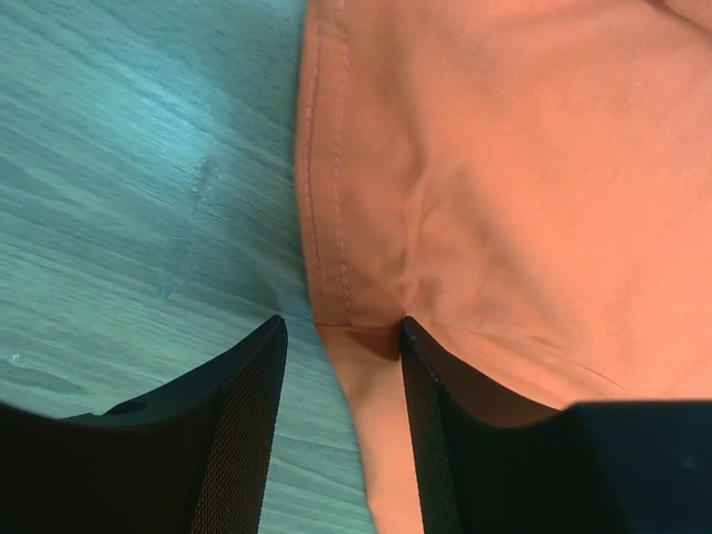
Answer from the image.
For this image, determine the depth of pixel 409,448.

around 19.7 centimeters

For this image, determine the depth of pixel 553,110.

around 12.8 centimeters

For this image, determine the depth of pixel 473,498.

around 6.0 centimeters

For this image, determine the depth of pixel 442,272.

around 15.2 centimeters

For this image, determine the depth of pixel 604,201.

around 14.5 centimeters

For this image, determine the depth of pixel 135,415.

around 6.8 centimeters

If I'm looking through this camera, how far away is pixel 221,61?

around 11.3 centimeters

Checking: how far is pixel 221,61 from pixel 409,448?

around 16.9 centimeters

